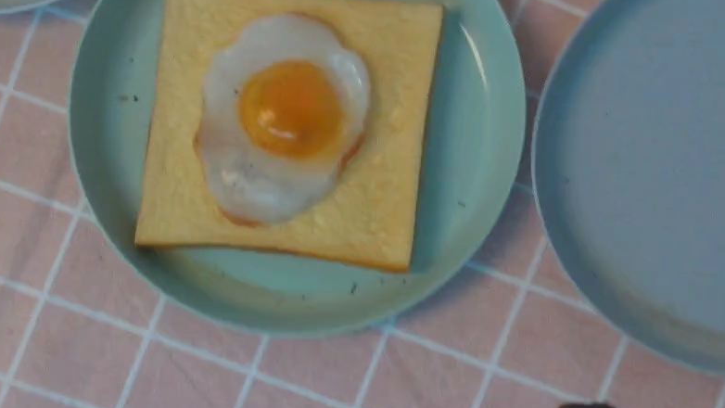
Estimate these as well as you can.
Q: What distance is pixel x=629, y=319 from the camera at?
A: The distance between the lens and pixel x=629, y=319 is 35.6 centimetres.
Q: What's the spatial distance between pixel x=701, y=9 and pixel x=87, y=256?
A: Pixel x=701, y=9 and pixel x=87, y=256 sit about 28.2 centimetres from each other.
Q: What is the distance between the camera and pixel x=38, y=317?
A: The camera is separated from pixel x=38, y=317 by 36.1 centimetres.
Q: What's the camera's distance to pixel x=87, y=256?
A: The distance between the camera and pixel x=87, y=256 comes out to 36.3 centimetres.
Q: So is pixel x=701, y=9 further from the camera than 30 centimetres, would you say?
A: Yes
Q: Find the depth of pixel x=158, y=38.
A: The camera sees pixel x=158, y=38 at a depth of 36.4 centimetres.
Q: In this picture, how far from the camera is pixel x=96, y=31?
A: The z-distance from the camera to pixel x=96, y=31 is 35.3 centimetres.
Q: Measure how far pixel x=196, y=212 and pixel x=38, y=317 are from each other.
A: The 3D distance between pixel x=196, y=212 and pixel x=38, y=317 comes to 8.8 centimetres.
